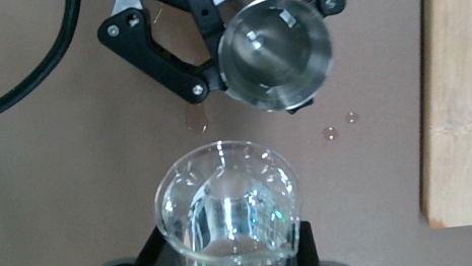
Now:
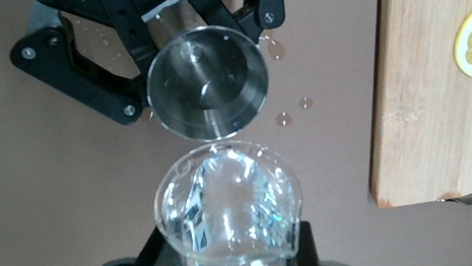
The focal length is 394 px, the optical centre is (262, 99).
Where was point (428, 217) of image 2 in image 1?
out of view
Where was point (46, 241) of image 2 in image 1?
[106, 248]
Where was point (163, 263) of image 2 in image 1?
on the gripper
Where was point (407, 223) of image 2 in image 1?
[464, 248]
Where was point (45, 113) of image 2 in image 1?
[110, 125]
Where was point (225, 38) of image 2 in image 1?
moved
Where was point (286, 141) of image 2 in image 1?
[333, 156]
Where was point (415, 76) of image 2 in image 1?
[463, 89]
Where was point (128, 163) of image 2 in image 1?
hidden
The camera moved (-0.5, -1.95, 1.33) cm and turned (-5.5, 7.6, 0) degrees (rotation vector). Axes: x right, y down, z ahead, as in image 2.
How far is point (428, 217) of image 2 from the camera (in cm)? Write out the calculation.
Match in image 1: out of view, so can't triangulate
Estimated depth ≈ 38.3 cm
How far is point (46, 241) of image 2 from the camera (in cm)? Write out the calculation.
Match in image 1: (106, 248)
Lens distortion: small
Without the rotation = (106, 248) rotated by (5.5, -7.6, 0) degrees = (48, 214)
Shift in y = 214 - 241 = -27 px
Pixels from centre = 214 - 99 = 115 px
Depth = (focal length * move down - pixels from centre * move ahead) / shift = (394 * (-1.95) - 115 * 1.33) / (-27) = (-768.3 - 152.95) / (-27) = -921.25 / (-27) = 34.1 cm
